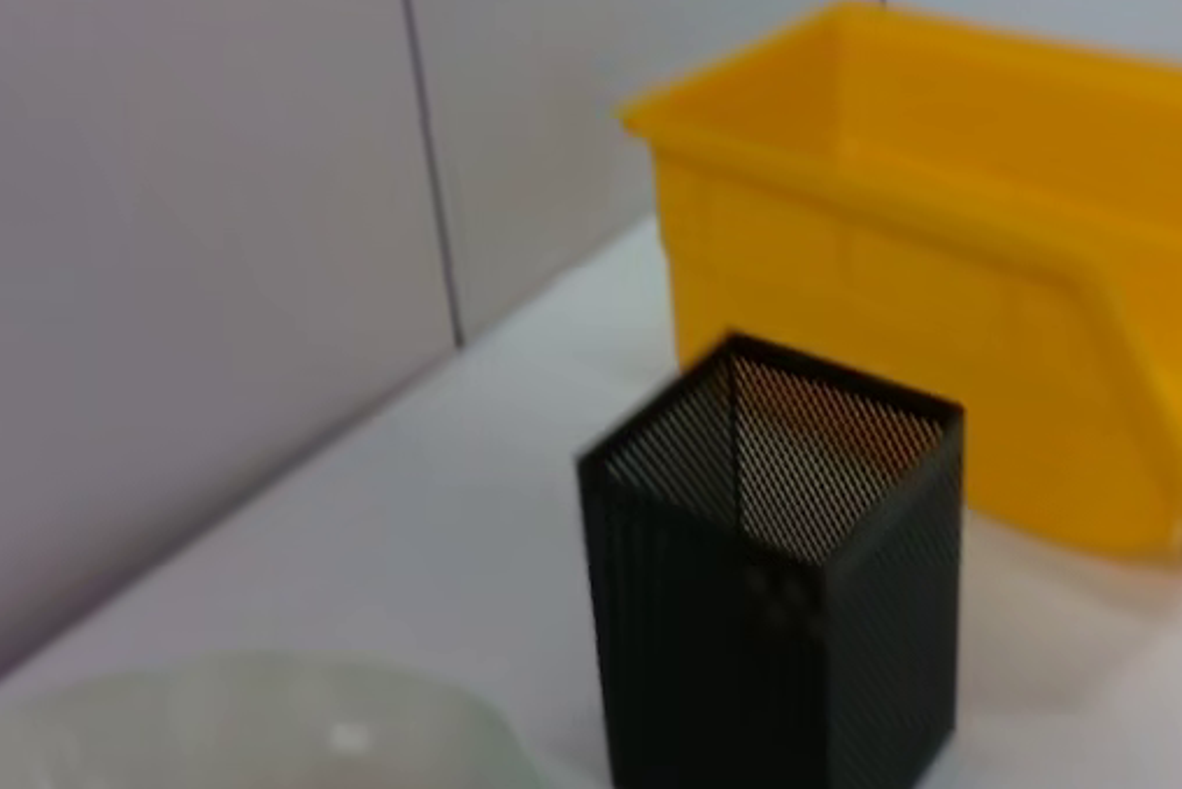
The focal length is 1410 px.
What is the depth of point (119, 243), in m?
0.458
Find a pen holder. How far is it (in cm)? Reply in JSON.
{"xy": [771, 515], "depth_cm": 40.9}
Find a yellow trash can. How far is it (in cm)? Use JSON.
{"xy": [838, 219], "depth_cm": 46.6}
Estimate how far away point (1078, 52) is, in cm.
53.1
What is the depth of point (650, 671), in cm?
36.6
